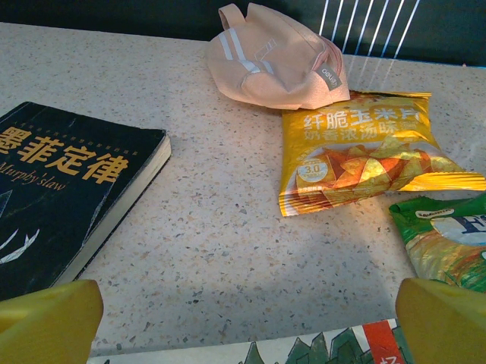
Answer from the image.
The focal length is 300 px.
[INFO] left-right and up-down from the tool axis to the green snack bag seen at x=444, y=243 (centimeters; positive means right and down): (11.6, 3.5)
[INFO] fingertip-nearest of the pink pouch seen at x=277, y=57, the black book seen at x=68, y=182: black book
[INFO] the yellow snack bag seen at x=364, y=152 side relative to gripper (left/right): right
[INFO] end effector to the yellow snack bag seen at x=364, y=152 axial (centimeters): 13.5
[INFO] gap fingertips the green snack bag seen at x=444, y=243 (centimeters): 14.2
